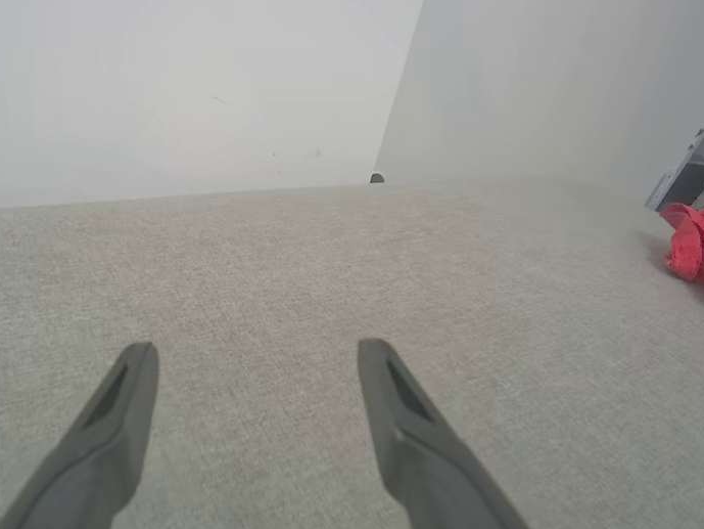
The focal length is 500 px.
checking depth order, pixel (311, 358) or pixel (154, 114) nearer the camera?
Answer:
pixel (311, 358)
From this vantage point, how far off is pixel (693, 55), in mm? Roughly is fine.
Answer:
950 millimetres
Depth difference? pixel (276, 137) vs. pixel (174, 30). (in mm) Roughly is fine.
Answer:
132 millimetres
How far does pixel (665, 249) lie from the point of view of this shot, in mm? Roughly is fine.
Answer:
437 millimetres
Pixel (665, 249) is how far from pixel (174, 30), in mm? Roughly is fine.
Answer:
461 millimetres
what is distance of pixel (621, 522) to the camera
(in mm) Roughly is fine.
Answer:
207 millimetres
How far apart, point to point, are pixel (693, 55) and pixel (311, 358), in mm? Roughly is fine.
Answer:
1021 millimetres
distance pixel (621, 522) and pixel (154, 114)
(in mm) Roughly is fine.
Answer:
481 millimetres
